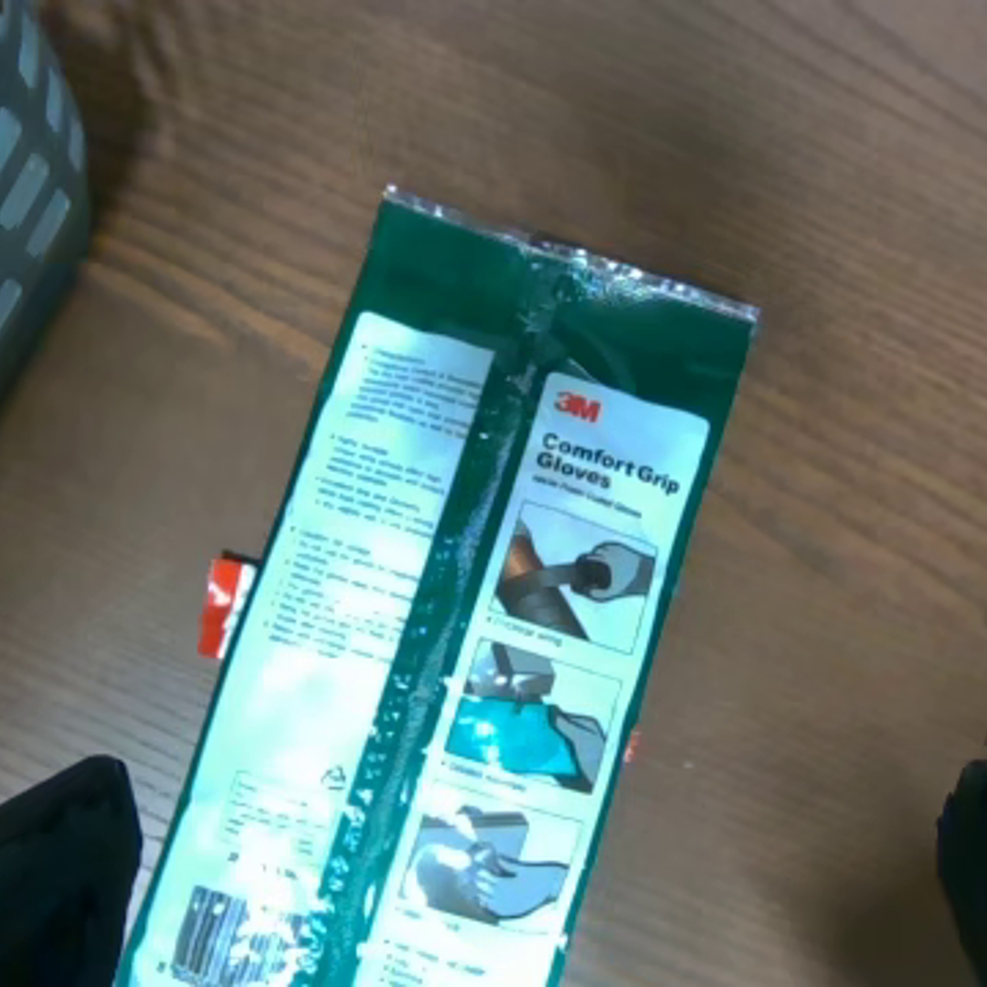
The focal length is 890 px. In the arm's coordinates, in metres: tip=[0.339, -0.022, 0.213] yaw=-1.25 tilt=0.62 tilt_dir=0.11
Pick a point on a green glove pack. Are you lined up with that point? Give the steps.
Green glove pack: pixel (503, 604)
Spot straight below the gripper: (440, 690)
Error right in the image ≈ 0.020 m
Error up in the image ≈ 0.028 m
Image right, in the arm's axes = (cos(yaw), sin(yaw)) = (cos(-1.25), sin(-1.25)) = (0.315, -0.949)
Image up, in the arm's axes = (-sin(yaw), cos(yaw)) = (0.949, 0.315)
Move = error right · image right + error up · image up = 0.020 · (0.315, -0.949) + 0.028 · (0.949, 0.315) = (0.033, -0.010) m
Goal = tip + move = (0.339, -0.022) + (0.033, -0.010) = (0.372, -0.032) m
Distance to move = √(0.033² + (-0.010)²) = 0.034 m
Lined up (within 0.02 m)? 0.034 ≥ 0.02, so no
